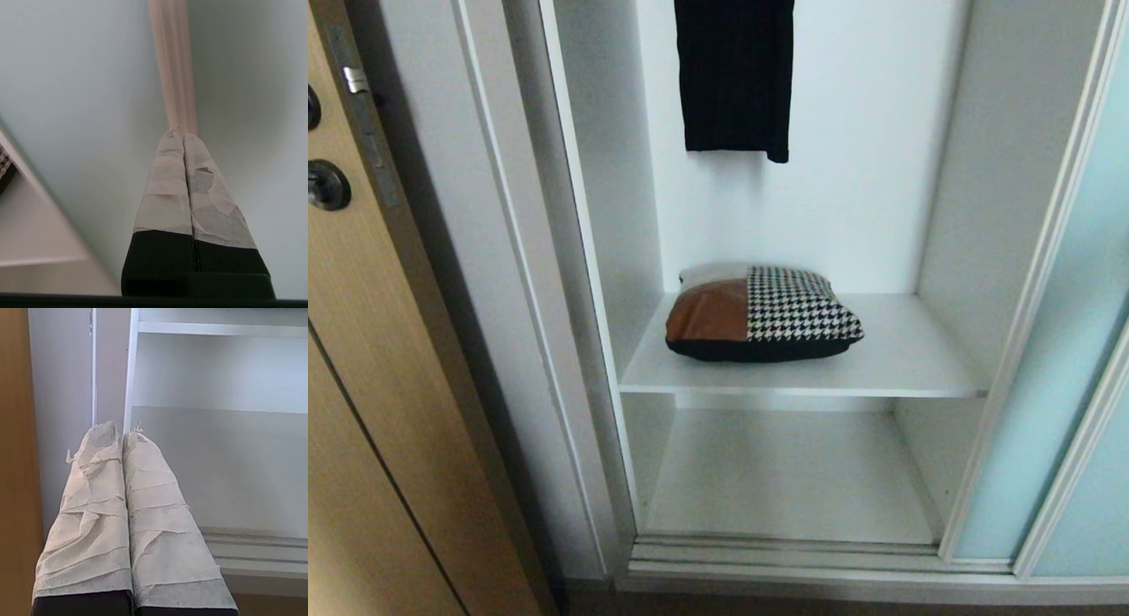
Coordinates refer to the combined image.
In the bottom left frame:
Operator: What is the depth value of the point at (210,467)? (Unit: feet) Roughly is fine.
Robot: around 4 feet
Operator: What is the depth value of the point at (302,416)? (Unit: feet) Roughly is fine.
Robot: around 5 feet
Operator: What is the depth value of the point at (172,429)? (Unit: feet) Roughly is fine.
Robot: around 4 feet
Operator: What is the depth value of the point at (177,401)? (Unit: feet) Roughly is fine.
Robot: around 5 feet
